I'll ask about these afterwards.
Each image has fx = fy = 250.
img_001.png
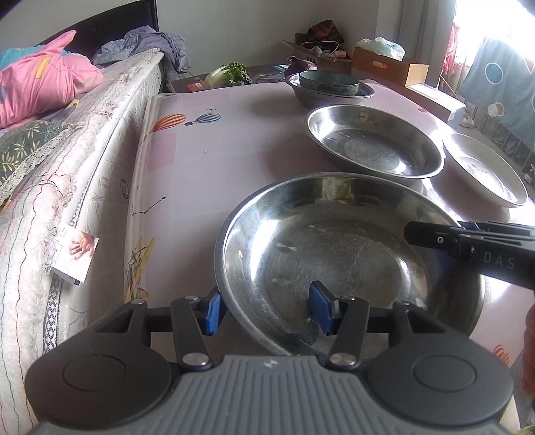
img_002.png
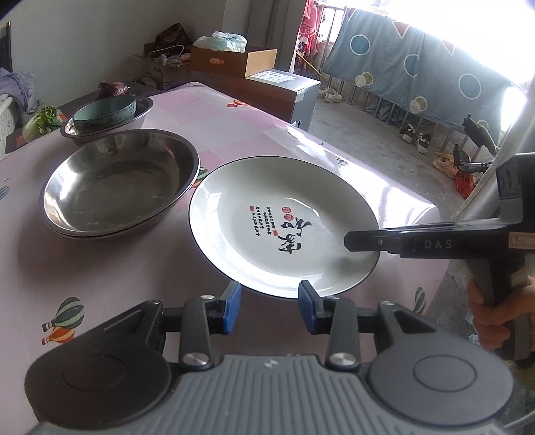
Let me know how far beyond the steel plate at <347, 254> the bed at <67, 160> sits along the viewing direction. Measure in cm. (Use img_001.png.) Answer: Around 4.0cm deeper.
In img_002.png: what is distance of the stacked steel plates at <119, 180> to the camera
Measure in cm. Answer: Close to 26.6cm.
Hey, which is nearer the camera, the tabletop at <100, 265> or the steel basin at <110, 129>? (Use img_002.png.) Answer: The tabletop, I think.
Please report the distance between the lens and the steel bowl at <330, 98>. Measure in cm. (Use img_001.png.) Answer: The camera is 35.8cm from the steel bowl at <330, 98>.
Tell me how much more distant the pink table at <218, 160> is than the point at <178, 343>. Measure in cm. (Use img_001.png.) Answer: Around 23.2cm, I think.
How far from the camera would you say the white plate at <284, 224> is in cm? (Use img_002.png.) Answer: Close to 25.0cm.
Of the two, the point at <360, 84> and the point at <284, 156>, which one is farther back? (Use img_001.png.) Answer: The point at <360, 84> is deeper.
